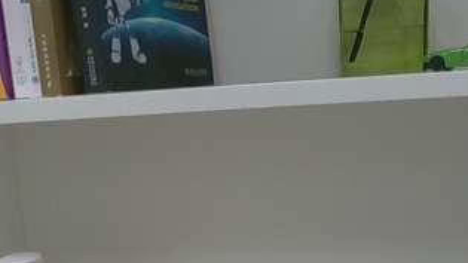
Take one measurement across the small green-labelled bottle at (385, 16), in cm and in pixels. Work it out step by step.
Physical size ≈ 9.0 cm
Edge pixels: (339, 16), (427, 16)
Size in pixels = 427 - 339 = 88 px
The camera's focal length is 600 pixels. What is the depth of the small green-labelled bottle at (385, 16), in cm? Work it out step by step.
Distance = focal length · physical size / size in pixels = 600 · 9.0 / 88 = 61.4 cm
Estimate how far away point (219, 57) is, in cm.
67.5
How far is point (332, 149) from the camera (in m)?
0.691
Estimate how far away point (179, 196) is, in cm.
72.4
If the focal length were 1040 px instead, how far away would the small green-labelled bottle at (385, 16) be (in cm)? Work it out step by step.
Distance = focal length · physical size / size in pixels = 1040 · 9.0 / 88 = 106.4 cm
